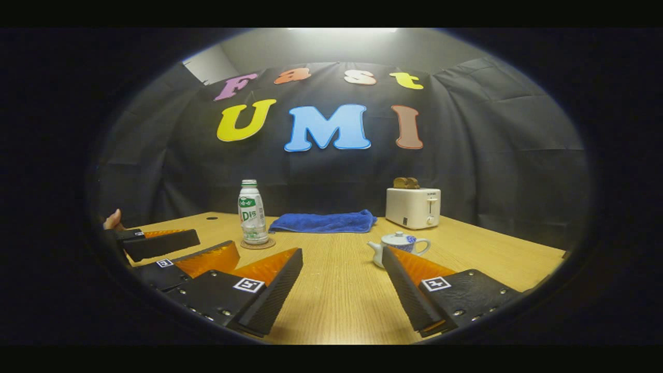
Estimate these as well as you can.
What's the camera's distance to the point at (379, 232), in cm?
46.5
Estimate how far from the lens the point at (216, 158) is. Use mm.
615
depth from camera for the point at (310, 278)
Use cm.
22.3
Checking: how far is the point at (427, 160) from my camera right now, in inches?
24.7
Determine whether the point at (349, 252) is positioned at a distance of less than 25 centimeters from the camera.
No.
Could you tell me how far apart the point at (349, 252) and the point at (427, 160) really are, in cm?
62.0
